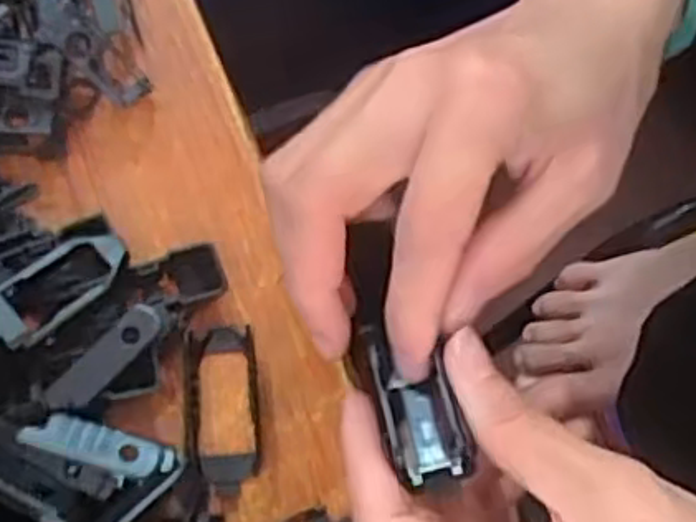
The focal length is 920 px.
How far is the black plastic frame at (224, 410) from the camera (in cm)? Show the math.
Edges: (221, 326), (227, 495)
Actual span ~ 5.2 cm
Apparent span = sqrt((227 - 221)**2 + (495 - 326)**2) = 169 px
Distance = focal length * actual span / apparent span = 920 * 5.2 / 169 = 28.3 cm
